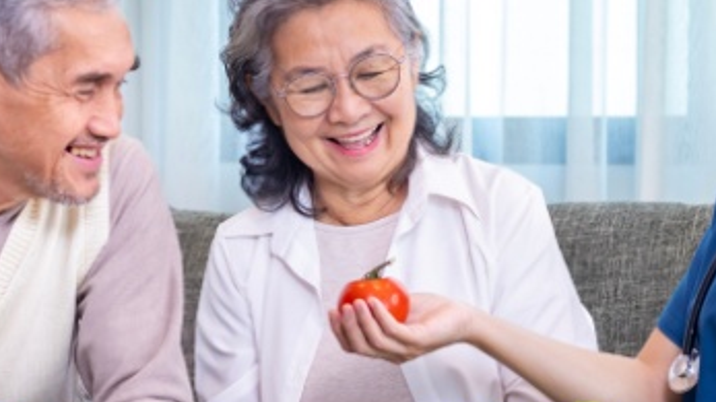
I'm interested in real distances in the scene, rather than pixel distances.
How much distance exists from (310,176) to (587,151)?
0.98m

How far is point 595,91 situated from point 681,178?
23 centimetres

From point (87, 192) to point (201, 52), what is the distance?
4.96 ft

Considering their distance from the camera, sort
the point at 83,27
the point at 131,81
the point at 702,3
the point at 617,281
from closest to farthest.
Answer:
the point at 83,27
the point at 617,281
the point at 702,3
the point at 131,81

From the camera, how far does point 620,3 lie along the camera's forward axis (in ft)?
11.3

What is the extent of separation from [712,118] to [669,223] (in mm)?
627

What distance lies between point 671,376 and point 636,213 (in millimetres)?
656

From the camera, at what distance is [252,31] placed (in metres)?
2.52

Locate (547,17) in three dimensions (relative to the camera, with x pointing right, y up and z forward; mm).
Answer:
(362, 350, 3528)

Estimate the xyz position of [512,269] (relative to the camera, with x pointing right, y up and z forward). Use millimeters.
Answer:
(209, -92, 2488)

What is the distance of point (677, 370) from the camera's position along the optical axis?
2169 mm

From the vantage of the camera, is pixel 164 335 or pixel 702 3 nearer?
pixel 164 335

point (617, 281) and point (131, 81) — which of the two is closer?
point (617, 281)

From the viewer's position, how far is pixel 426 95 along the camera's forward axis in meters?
2.69

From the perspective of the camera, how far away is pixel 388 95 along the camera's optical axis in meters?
2.46

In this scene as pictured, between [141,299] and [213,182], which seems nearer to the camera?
[141,299]

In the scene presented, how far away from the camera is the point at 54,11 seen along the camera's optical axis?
90.5 inches

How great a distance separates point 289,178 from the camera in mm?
2602

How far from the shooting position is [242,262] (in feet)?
8.38

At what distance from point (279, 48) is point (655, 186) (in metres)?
1.12

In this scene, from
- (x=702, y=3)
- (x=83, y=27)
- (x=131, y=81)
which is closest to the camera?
(x=83, y=27)

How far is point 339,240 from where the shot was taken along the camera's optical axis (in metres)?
2.55

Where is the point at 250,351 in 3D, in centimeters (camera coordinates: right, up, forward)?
(-15, -21, 253)
